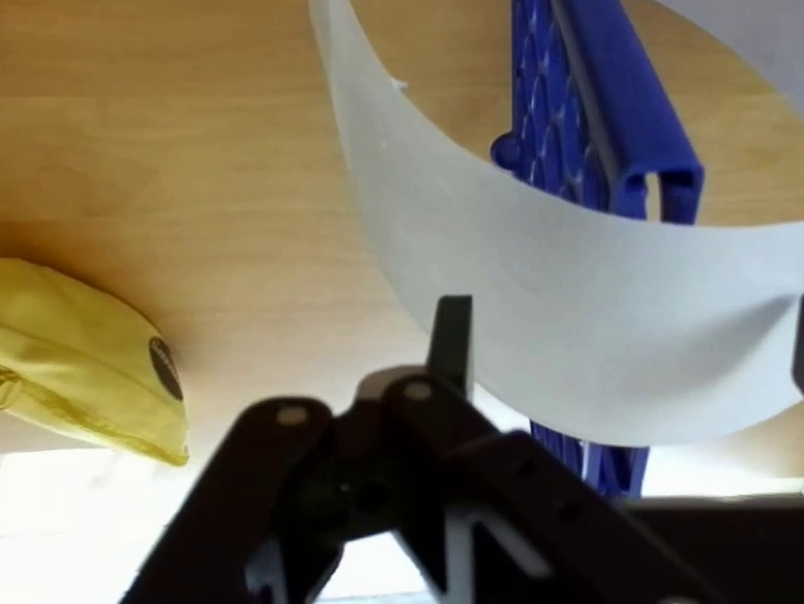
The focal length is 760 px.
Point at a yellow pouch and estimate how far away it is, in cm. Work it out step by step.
Location: (16, 333)
Edges: (18, 416), (72, 279)
Apparent size = √((72 − 18)² + (416 − 279)²) = 147 px
Real size ≈ 8.6 cm
Distance from the camera = focal length × real size ÷ apparent size = 760 × 8.6 ÷ 147 = 44.5 cm
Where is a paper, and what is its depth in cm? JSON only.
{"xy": [636, 312], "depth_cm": 16.1}
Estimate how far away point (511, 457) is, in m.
0.096
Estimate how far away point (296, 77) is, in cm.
38.8
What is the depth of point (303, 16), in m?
0.366
